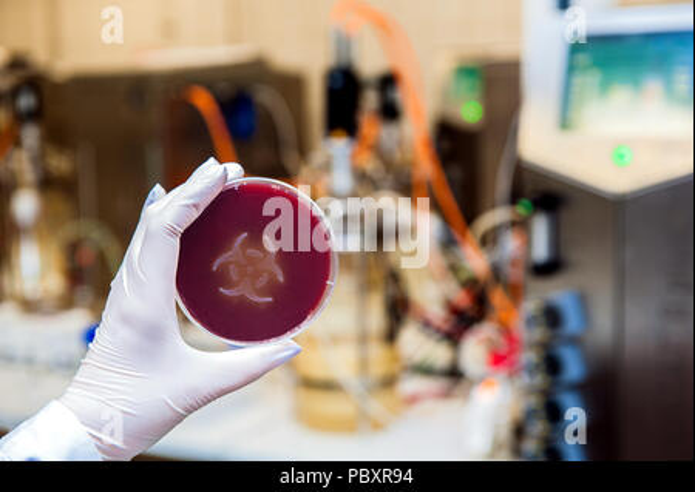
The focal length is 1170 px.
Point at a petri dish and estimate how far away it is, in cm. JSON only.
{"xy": [257, 262], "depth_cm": 62.8}
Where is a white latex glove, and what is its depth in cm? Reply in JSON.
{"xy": [150, 335], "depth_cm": 65.6}
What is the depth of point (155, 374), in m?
0.667
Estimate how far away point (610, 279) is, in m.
0.807
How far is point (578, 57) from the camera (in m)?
0.802
